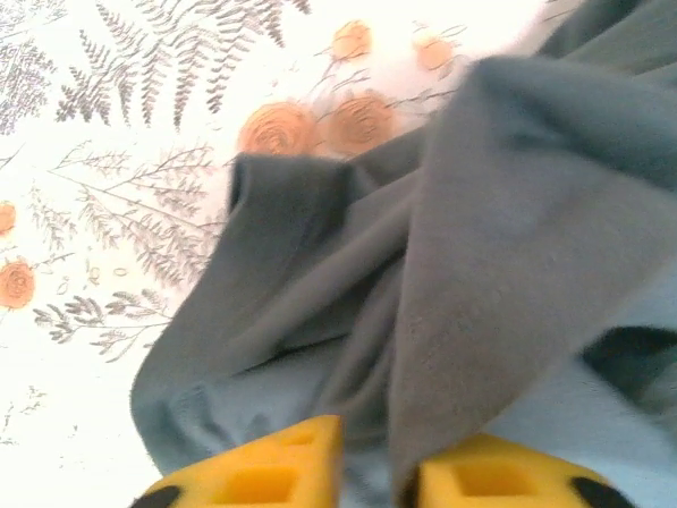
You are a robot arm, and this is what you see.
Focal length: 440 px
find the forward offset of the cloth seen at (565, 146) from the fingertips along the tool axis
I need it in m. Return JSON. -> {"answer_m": 0.032}
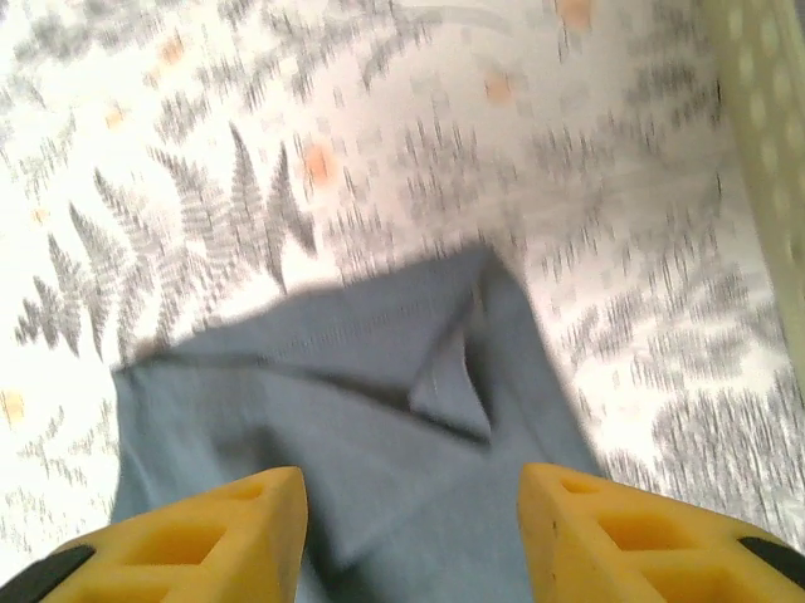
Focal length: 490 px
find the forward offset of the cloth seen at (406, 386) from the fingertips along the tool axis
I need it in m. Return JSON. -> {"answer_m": 0.084}
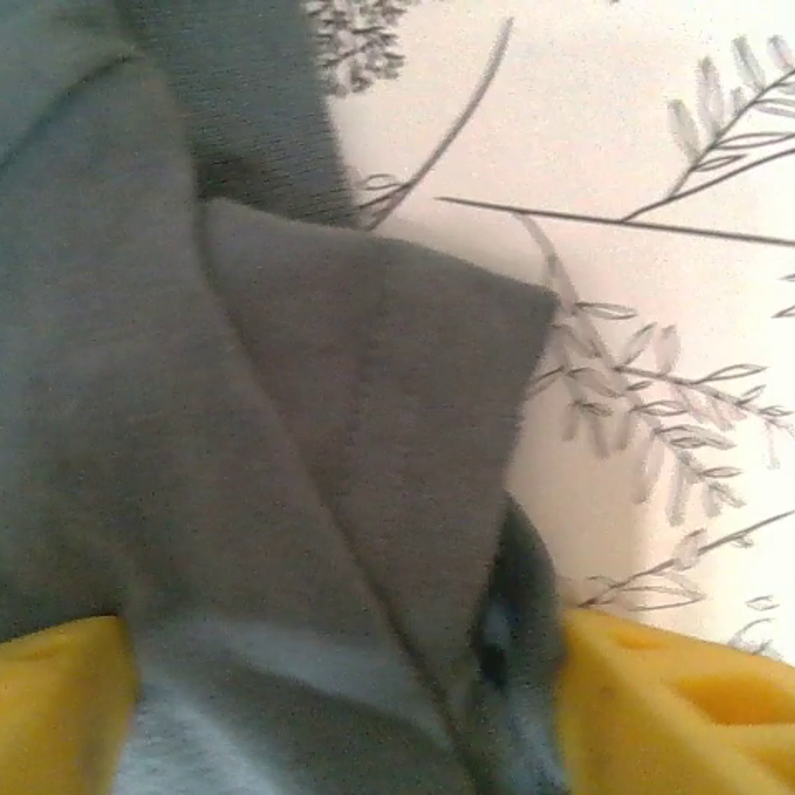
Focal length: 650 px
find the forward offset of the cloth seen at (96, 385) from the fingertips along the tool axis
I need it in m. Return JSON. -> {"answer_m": 0.012}
